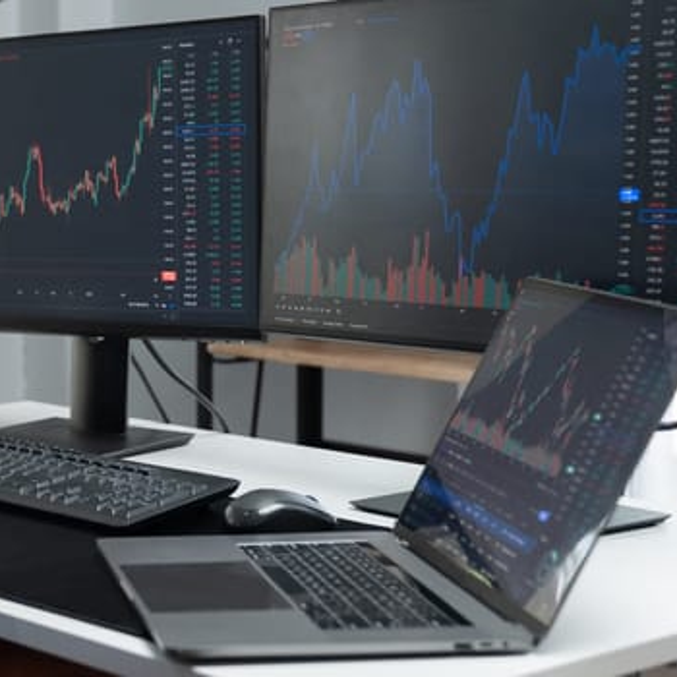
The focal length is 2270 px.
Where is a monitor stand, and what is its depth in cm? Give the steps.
Location: (614, 523)
Edge pixels: (351, 503), (664, 519)
Apparent size = sqrt((664 - 351)^2 + (519 - 503)^2) = 313 px
True size: about 26.5 cm
Depth = focal length * true size / apparent size = 2270 * 26.5 / 313 = 192.2 cm
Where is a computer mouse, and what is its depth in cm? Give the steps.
Location: (277, 513)
Edge pixels: (225, 509), (335, 517)
Apparent size = sqrt((335 - 225)^2 + (517 - 509)^2) = 110 px
True size: about 8.8 cm
Depth = focal length * true size / apparent size = 2270 * 8.8 / 110 = 181.6 cm
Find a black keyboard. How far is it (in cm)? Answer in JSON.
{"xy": [72, 482], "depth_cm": 196.3}
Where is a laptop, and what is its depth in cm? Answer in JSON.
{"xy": [457, 505], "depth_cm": 173.0}
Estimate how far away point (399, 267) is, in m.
2.002
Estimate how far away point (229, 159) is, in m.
2.143
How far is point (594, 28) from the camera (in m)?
1.852
